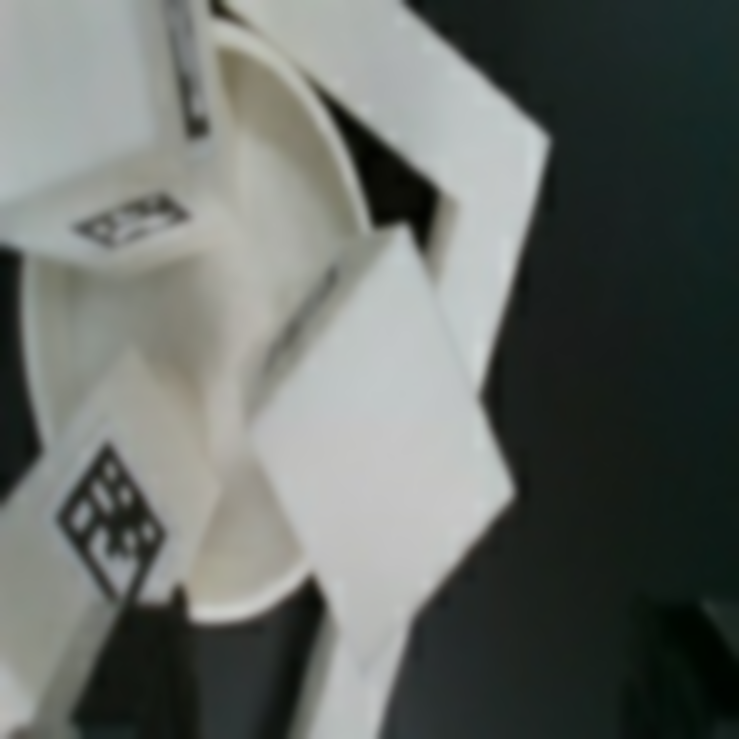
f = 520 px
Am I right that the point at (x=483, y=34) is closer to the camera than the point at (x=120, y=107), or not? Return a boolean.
false
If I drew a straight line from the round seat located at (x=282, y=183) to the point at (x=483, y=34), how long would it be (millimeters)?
71
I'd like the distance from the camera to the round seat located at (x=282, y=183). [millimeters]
164
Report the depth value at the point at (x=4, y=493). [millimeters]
179
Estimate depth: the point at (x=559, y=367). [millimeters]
189
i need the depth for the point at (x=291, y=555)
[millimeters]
166
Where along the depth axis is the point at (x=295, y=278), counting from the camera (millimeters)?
169
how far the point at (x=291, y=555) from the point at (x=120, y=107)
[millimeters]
104
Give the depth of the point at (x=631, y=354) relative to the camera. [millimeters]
191
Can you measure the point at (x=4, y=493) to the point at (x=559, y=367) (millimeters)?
196
